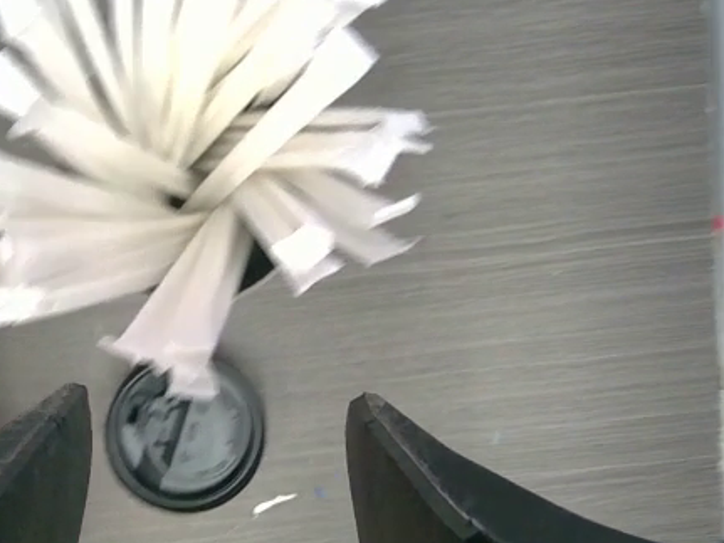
**Question:** Estimate depth: the spot at (580, 511).
(a) 28.8 in
(b) 12.3 in
(c) 44.1 in
(d) 18.9 in
**Answer:** d

**Question:** Estimate depth: the spot at (326, 291).
(a) 17.5 in
(b) 5.8 in
(c) 3.3 in
(d) 10.1 in
**Answer:** a

**Question:** Estimate depth: the spot at (74, 88).
(a) 5.2 in
(b) 9.4 in
(c) 17.0 in
(d) 30.6 in
**Answer:** b

**Question:** Estimate depth: the spot at (625, 78).
(a) 9.4 in
(b) 18.8 in
(c) 4.7 in
**Answer:** b

**Question:** Estimate depth: the spot at (459, 41).
(a) 17.9 in
(b) 99.7 in
(c) 31.8 in
(d) 56.3 in
**Answer:** a

**Question:** Estimate depth: the spot at (51, 184).
(a) 9.3 in
(b) 25.6 in
(c) 15.4 in
(d) 5.6 in
**Answer:** a

**Question:** Report the depth value at the spot at (323, 184).
(a) 18.7 in
(b) 4.8 in
(c) 9.5 in
**Answer:** c

**Question:** What is the distance between the spot at (326, 291) and the spot at (625, 78), measured point to point?
(a) 5.9 in
(b) 2.7 in
(c) 8.7 in
(d) 4.0 in
**Answer:** c

